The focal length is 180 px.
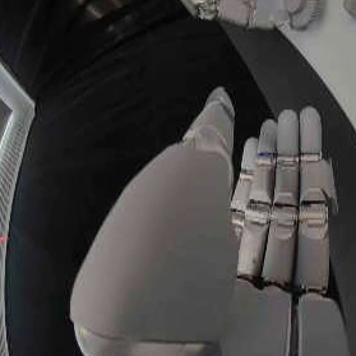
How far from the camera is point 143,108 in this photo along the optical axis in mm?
894

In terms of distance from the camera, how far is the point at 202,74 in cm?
87.6

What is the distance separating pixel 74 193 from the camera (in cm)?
84.0

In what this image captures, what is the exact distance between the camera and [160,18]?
1.128 metres

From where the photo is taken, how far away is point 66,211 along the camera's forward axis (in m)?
0.817

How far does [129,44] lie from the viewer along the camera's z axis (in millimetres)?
1172

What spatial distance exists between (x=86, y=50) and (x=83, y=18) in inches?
8.59

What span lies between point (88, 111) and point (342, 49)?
120.5cm

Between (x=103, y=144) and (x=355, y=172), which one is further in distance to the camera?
(x=103, y=144)

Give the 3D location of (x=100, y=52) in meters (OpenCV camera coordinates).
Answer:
(-0.662, -0.814, 1.238)

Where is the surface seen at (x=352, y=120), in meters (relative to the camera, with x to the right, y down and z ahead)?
(0.197, -0.053, 0.131)

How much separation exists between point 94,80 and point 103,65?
5.04 inches

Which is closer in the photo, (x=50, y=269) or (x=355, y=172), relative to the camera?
(x=355, y=172)

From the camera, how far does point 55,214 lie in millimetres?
829

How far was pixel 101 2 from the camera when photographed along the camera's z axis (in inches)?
39.10

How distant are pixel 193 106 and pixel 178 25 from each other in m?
0.689

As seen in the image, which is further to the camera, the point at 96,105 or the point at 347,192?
the point at 96,105

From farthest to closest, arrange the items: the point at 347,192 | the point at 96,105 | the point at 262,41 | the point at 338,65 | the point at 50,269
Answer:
the point at 96,105 > the point at 50,269 > the point at 262,41 > the point at 347,192 > the point at 338,65

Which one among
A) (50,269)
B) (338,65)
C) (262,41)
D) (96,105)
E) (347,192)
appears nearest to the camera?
(338,65)

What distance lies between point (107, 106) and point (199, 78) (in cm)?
55.7

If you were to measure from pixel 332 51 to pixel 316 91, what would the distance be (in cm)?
7.5

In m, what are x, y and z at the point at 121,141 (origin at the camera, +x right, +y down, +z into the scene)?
(-0.286, -0.148, 0.863)

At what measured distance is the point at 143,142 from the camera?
32.44 inches
